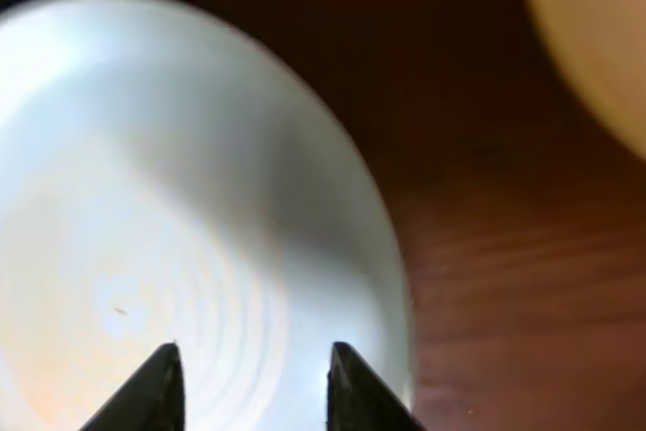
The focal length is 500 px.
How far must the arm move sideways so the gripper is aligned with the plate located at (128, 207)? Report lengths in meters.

left by 0.044

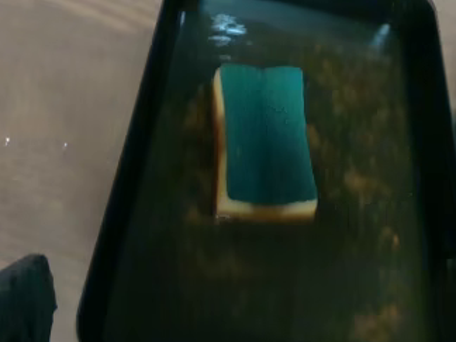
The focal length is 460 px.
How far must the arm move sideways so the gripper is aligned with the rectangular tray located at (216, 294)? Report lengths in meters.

left by 0.015

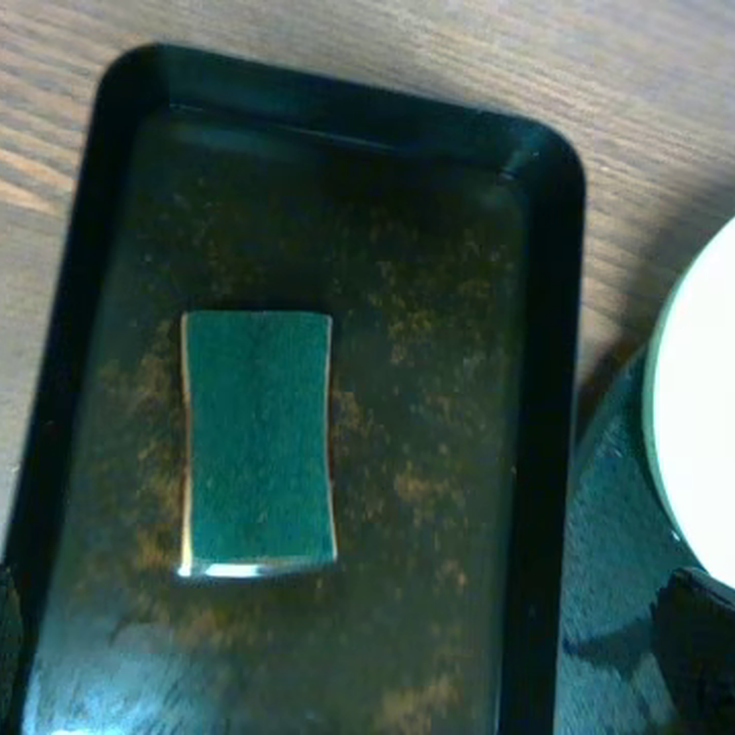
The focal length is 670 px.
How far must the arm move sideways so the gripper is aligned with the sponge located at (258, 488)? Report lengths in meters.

left by 0.027

